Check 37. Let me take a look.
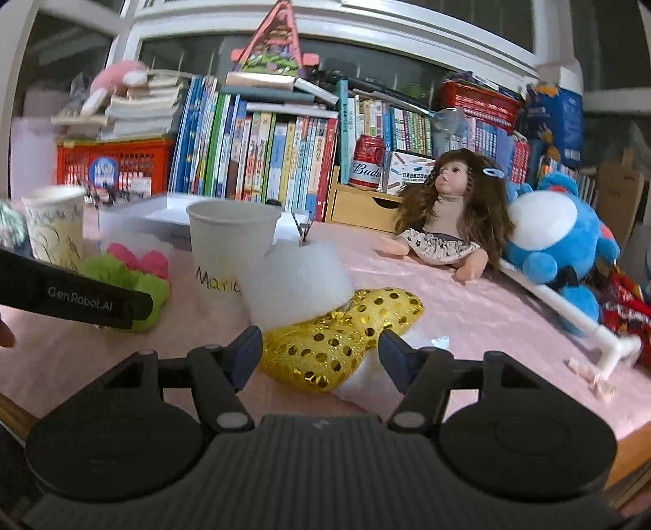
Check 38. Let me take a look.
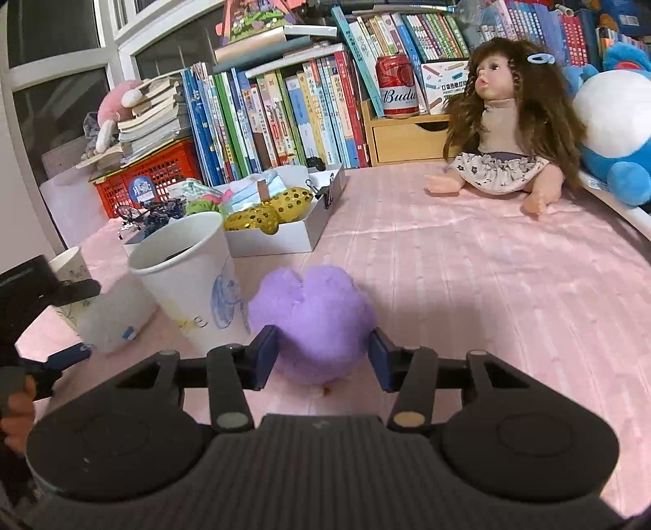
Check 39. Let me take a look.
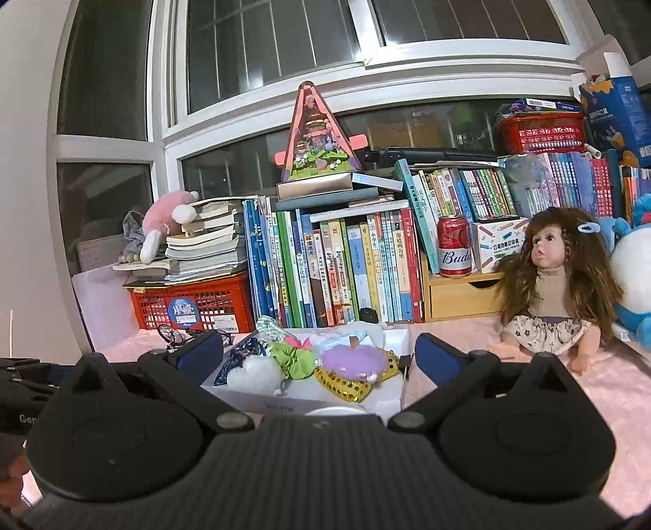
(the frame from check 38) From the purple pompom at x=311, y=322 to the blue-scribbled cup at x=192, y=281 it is 9.1 centimeters.
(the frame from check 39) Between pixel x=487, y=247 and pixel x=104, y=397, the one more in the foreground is pixel x=104, y=397.
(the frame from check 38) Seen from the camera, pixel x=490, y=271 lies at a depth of 22.5 centimeters.
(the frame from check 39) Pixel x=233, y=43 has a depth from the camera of 85.5 centimeters.
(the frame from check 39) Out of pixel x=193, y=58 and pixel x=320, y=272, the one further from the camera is pixel x=193, y=58.
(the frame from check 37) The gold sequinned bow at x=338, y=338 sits 16.7 centimeters from the camera.
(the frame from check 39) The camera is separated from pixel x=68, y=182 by 55.3 centimeters.
